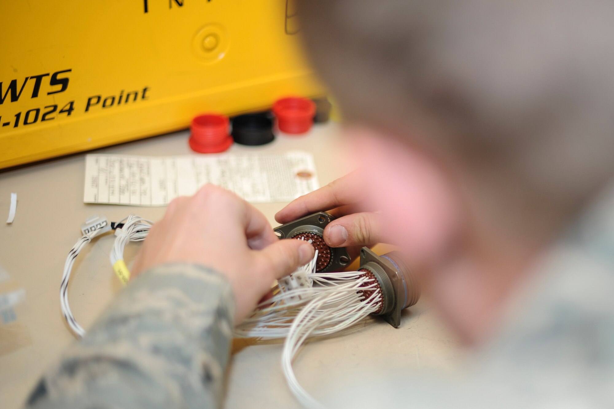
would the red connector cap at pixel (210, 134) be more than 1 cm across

yes

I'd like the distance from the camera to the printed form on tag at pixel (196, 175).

approximately 43.2 cm

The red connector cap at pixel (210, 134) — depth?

approximately 44.7 cm

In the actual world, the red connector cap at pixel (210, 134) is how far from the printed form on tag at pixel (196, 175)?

approximately 3.4 cm

